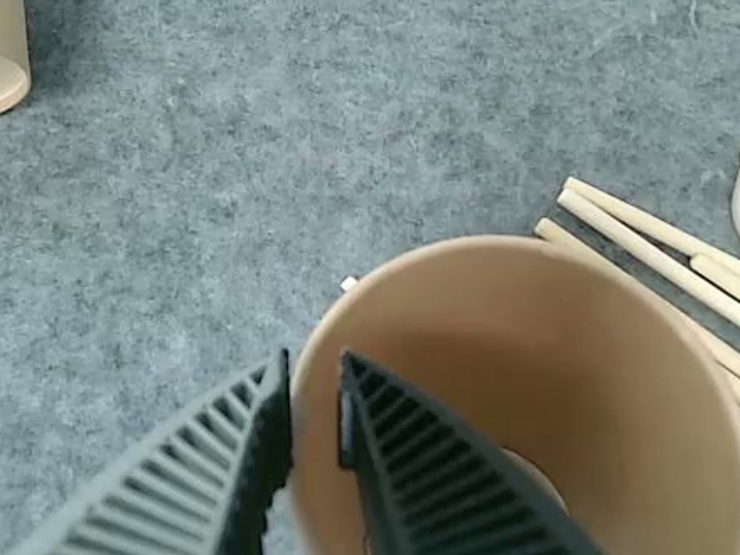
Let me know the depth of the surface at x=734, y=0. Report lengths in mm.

~264 millimetres

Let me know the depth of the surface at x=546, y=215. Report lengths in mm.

~248 millimetres

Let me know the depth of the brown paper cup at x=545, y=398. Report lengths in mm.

~179 millimetres

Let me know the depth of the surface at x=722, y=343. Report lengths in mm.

~226 millimetres

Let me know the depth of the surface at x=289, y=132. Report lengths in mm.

~247 millimetres

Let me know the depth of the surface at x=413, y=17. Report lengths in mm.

~257 millimetres

